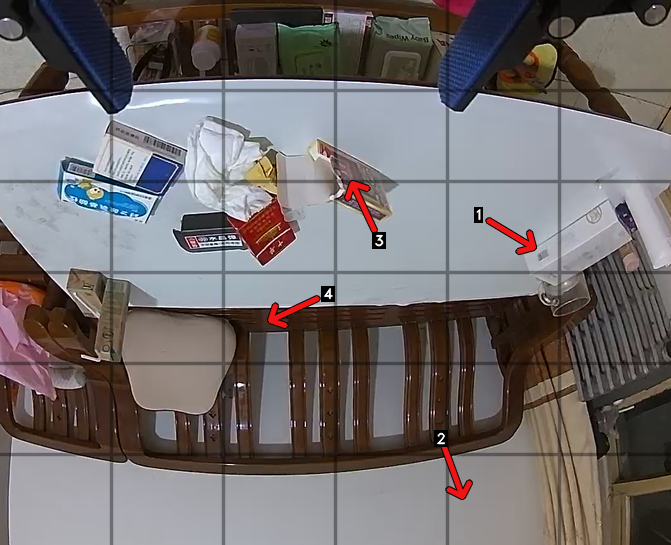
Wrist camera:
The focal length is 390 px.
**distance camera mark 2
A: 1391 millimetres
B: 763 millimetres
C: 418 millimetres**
A

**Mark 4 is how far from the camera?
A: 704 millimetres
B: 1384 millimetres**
B

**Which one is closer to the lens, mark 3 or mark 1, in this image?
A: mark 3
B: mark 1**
A

